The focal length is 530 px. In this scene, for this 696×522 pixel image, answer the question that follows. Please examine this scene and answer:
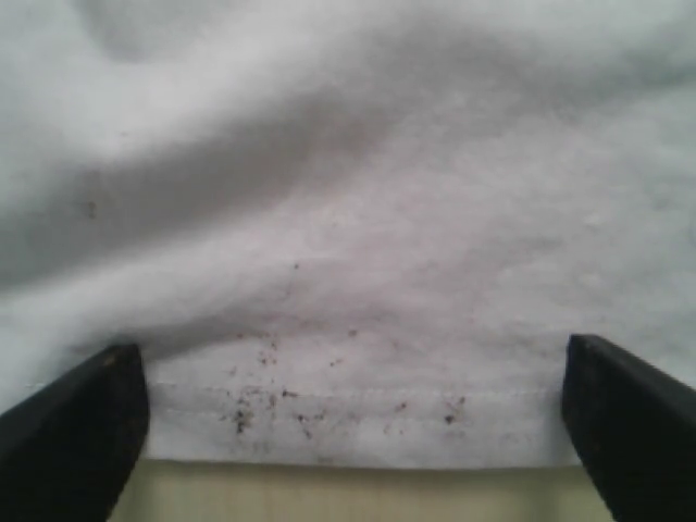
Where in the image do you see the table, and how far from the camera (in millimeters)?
(348,496), 126 millimeters

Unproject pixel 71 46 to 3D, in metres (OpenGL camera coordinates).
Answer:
(-0.052, 0.036, -0.103)

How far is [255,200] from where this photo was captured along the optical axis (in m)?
0.111

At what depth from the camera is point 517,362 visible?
0.394ft

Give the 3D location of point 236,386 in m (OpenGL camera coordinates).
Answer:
(-0.024, -0.032, -0.116)

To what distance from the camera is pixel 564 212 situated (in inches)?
4.54

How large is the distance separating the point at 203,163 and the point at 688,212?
0.103 m

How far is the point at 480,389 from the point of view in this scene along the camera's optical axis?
0.395ft

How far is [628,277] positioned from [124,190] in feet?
0.353

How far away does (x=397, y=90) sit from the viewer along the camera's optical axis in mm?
108

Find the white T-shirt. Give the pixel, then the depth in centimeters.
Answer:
[381, 218], 11.4 centimeters

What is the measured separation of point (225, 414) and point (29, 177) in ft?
0.205

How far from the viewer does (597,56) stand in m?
0.107

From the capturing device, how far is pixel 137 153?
0.354 feet

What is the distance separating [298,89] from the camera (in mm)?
104
